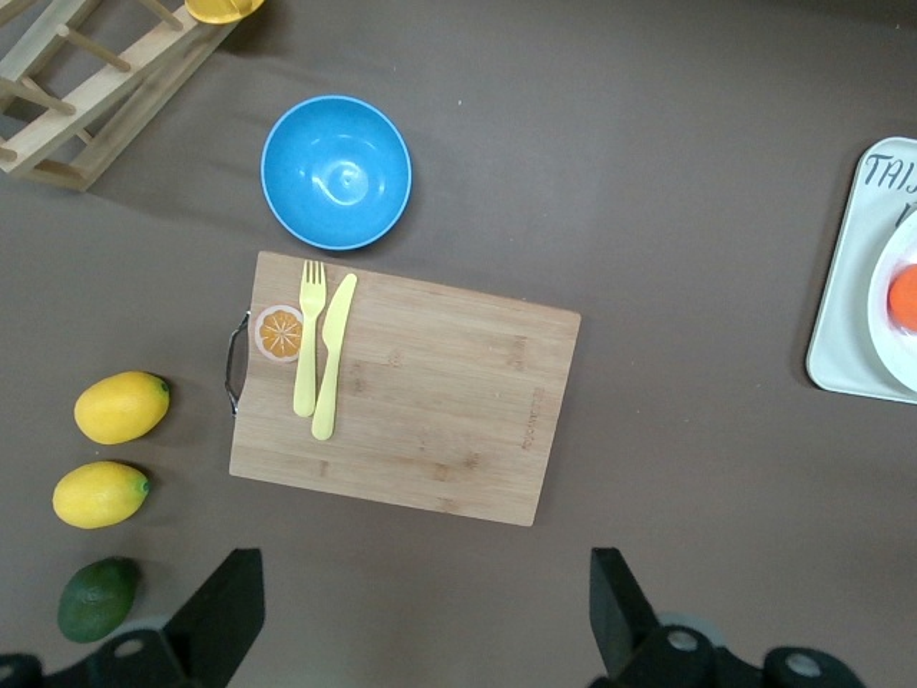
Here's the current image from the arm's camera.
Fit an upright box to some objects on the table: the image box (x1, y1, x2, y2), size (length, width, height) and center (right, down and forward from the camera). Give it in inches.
yellow lemon: [75, 371, 169, 444], [2.9, 2.6, 2.2], [-13.0, 2.4, 21.9] in
blue bowl: [261, 95, 411, 251], [5.3, 5.2, 1.9], [-4.4, -6.3, 21.0] in
yellow lemon: [52, 460, 149, 529], [3.1, 2.4, 2.2], [-14.1, 5.9, 22.4] in

